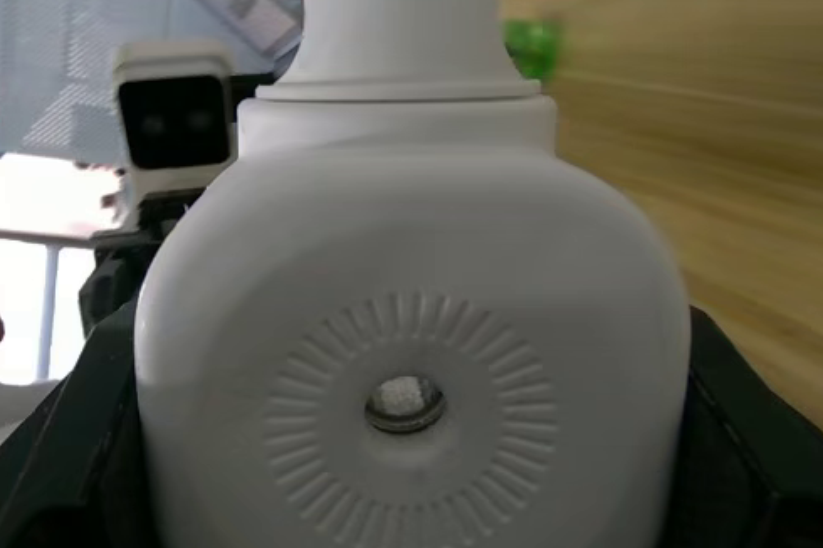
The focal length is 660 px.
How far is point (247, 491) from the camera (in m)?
0.067
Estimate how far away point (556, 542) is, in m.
0.068
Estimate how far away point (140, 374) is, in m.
0.066
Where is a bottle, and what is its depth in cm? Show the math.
Position in the image: (412, 343)
Endpoints: (140, 301), (686, 301)
Size in the image = 686 - 140 = 546 px
Actual size ≈ 5.6 cm
Depth = focal length × actual size / size in the image = 660 × 5.6 / 546 = 6.8 cm
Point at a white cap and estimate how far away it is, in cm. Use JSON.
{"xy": [392, 36], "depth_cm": 6.8}
